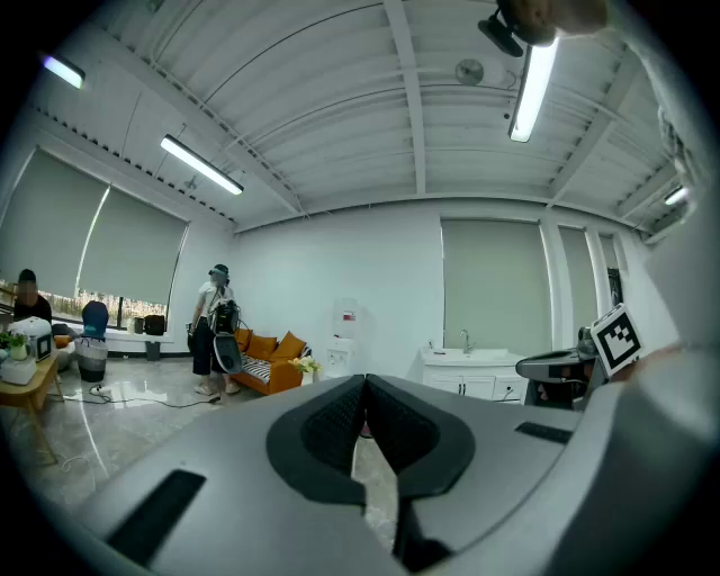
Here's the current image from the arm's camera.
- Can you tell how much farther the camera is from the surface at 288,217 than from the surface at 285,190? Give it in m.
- 0.5 m
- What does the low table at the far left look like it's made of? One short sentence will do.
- It seems to be made of light-coloured wood.
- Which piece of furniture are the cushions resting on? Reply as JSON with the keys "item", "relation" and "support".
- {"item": "cushions", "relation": "on", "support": "sofa"}
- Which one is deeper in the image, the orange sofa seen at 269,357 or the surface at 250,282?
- the surface at 250,282
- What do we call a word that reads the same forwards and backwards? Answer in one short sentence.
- A word that reads the same in both directions is called a palindrome.
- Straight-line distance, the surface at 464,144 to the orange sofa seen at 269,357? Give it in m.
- 3.5 m
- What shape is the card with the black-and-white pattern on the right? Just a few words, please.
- Square
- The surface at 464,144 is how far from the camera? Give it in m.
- 1.3 m
